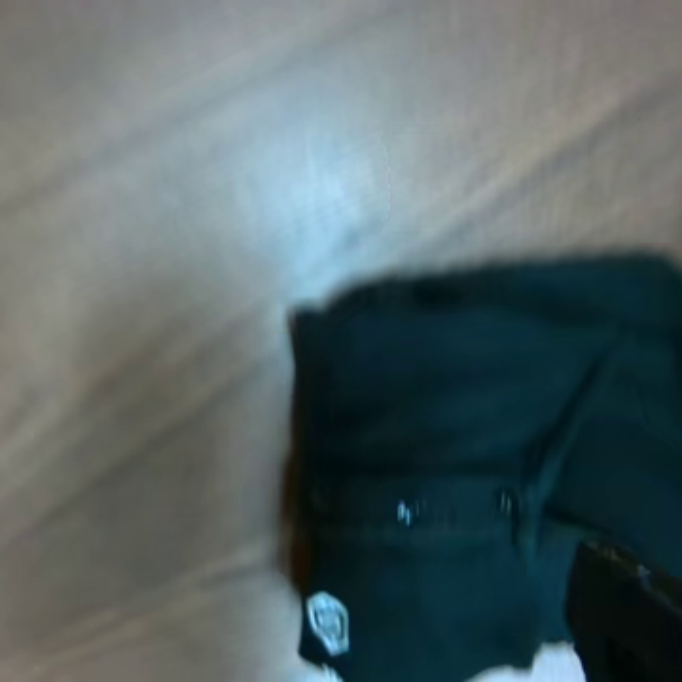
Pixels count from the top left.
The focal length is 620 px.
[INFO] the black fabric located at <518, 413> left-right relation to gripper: Right
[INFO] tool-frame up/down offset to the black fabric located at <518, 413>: 8.8 centimeters down
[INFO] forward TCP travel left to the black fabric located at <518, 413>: 17.9 centimeters
